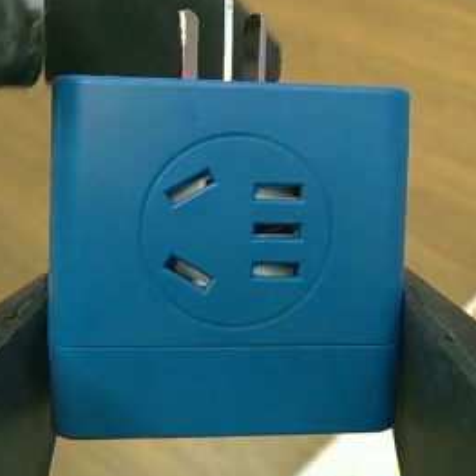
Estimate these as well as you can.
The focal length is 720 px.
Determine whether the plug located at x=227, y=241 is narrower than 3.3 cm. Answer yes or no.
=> No.
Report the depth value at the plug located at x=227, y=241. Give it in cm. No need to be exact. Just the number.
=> 12
